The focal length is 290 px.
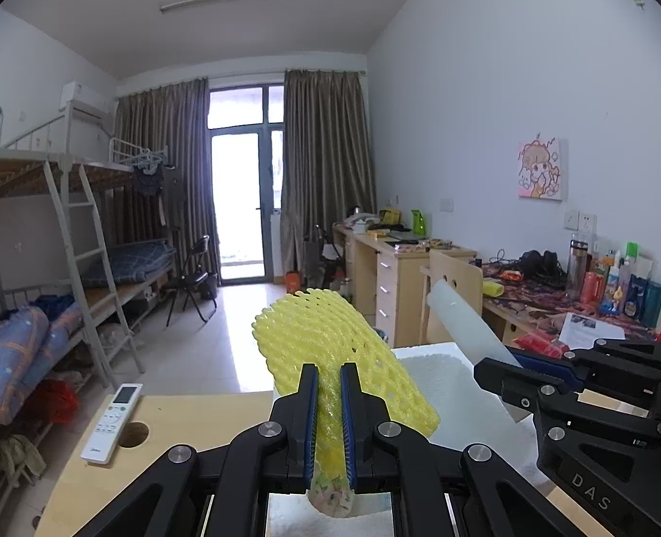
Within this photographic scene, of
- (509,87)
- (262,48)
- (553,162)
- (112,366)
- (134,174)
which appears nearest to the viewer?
(553,162)

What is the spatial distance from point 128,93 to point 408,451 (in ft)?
14.742

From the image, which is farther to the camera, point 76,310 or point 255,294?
point 255,294

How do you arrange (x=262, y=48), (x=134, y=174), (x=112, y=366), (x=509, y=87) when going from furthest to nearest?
(x=262, y=48) → (x=134, y=174) → (x=112, y=366) → (x=509, y=87)

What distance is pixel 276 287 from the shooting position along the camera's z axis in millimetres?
3500

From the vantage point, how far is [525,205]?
1245mm

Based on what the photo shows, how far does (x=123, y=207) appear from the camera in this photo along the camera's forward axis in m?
3.031

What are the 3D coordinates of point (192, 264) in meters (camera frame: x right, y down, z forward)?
(-1.519, -0.063, 3.007)

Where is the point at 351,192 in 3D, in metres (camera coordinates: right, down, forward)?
(0.254, -0.938, 3.532)

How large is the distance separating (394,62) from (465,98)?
1.389m

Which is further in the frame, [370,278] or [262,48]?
[262,48]

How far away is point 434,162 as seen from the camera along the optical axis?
83.50 inches

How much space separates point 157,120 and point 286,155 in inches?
68.94

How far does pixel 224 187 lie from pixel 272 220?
76.3cm

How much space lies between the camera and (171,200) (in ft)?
9.510

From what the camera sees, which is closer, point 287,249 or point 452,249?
point 452,249

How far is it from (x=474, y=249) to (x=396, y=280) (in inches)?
22.82

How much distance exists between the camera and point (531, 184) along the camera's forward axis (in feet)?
3.859

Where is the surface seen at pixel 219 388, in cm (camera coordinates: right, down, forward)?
(-66.4, 70.4, 155.8)

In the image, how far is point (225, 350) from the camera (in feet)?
6.640

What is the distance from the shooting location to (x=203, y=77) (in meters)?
2.913

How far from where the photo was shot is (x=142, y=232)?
314.2 cm

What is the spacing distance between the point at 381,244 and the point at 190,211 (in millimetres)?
2449
